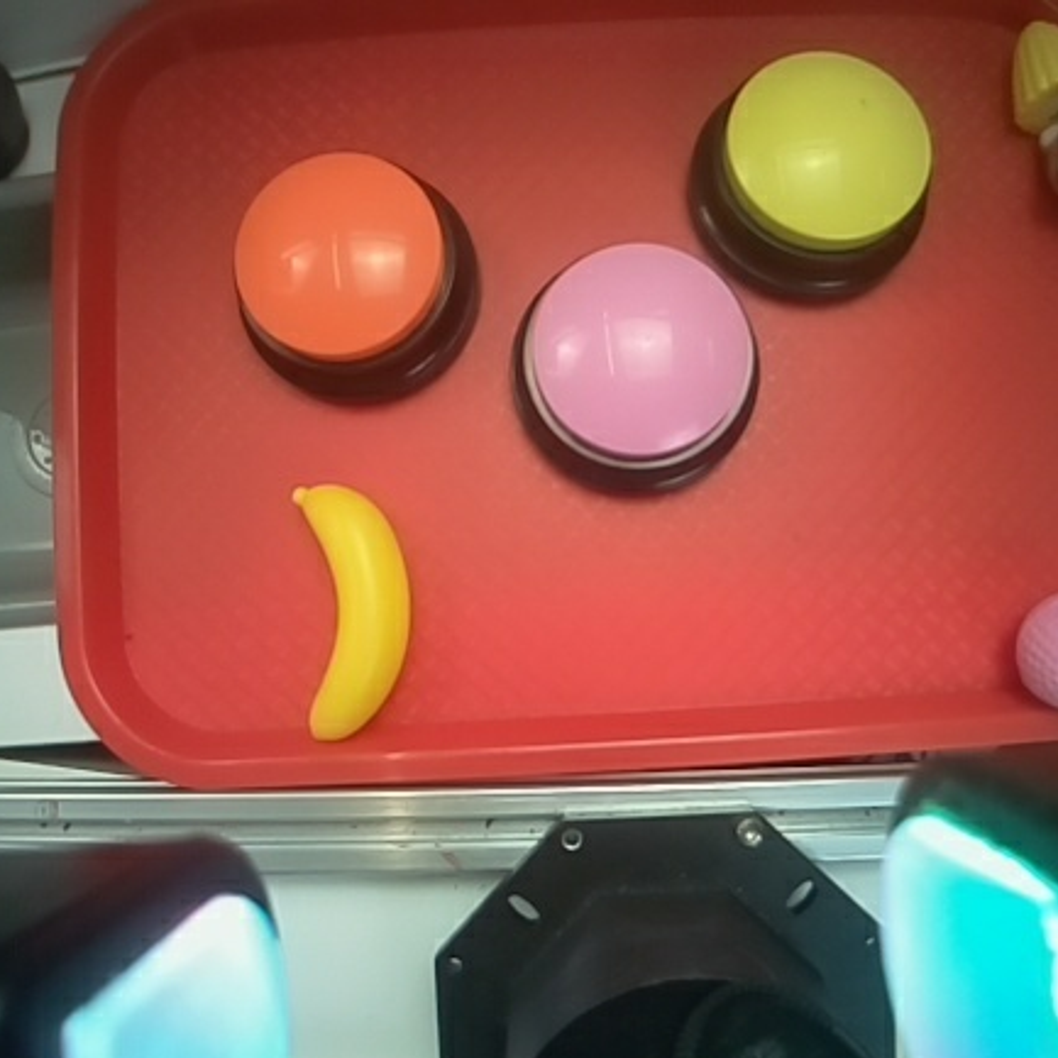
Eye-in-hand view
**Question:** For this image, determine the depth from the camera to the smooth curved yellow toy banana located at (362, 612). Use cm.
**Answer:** 27.1 centimeters from the camera.

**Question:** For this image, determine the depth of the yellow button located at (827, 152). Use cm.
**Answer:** 26.4 centimeters from the camera.

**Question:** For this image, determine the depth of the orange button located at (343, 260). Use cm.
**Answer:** 26.0 centimeters from the camera.

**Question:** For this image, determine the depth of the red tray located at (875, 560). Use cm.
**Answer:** 29.4 centimeters from the camera.

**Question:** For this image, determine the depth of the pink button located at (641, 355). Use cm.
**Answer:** 26.3 centimeters from the camera.

